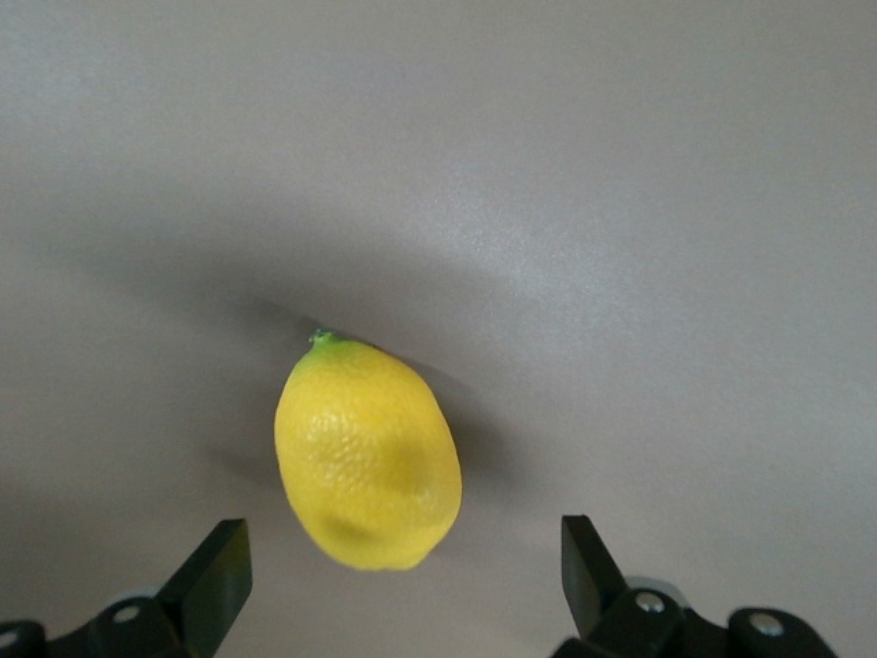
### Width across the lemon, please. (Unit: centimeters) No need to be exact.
7 cm

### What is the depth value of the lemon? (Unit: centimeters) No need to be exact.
18 cm

